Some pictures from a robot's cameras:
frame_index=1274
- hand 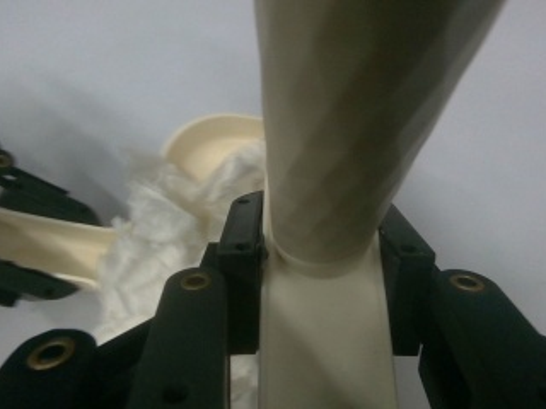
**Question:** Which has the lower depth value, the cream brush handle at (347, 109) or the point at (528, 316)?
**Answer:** The cream brush handle at (347, 109).

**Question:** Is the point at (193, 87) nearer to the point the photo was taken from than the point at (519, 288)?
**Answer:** No.

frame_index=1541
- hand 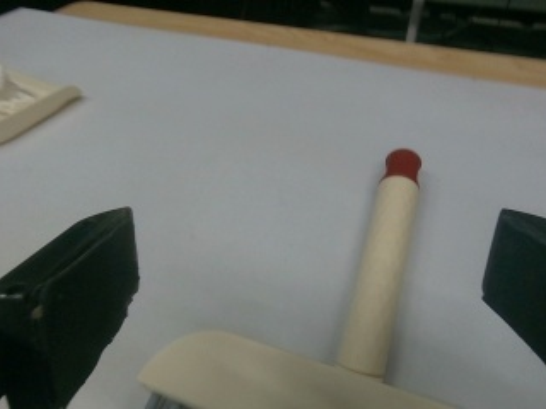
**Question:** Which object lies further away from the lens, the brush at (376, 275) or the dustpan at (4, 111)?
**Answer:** The dustpan.

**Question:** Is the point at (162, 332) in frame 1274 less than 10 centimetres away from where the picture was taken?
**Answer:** Yes.

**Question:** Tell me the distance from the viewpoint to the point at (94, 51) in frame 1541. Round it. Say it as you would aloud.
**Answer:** Forty-one centimetres.

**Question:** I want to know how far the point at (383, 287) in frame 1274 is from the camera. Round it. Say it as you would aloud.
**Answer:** Eight centimetres.

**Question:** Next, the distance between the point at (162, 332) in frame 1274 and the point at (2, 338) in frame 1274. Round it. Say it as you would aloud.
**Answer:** Seventeen centimetres.

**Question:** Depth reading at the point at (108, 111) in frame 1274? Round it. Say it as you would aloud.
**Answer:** Twenty-four centimetres.

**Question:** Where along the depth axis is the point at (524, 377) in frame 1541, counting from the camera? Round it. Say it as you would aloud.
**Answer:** Fifteen centimetres.

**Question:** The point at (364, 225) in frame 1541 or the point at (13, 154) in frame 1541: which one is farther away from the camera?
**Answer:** The point at (13, 154) in frame 1541.

